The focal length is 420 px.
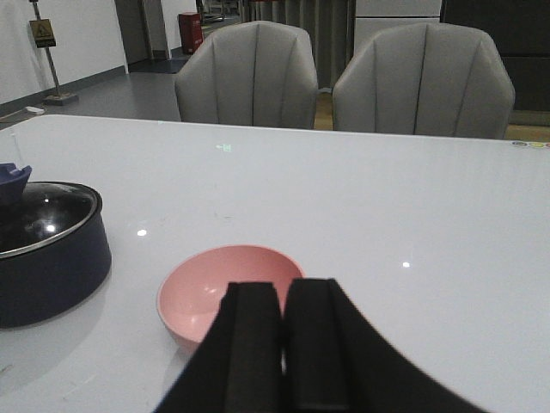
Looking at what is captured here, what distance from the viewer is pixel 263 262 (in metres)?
0.432

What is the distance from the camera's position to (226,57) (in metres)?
1.418

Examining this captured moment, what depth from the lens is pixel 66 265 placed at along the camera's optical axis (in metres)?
0.417

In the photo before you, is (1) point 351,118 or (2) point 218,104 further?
(2) point 218,104

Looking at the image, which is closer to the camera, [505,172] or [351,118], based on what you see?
[505,172]

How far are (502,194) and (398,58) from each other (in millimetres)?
718

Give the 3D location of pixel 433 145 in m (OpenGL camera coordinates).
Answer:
(0.315, 0.099, -0.831)

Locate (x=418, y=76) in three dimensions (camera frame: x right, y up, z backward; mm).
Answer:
(426, 352, -1247)

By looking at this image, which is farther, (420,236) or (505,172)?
(505,172)

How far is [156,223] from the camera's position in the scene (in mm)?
597

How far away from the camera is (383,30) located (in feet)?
4.128

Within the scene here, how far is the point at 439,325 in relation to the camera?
412 mm

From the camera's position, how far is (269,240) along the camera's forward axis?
0.553 meters

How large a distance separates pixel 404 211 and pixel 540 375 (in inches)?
11.24

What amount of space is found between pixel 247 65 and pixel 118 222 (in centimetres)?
95.9

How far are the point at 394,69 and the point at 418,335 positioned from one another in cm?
100.8

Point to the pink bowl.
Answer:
(219,293)

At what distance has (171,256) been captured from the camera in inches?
20.59
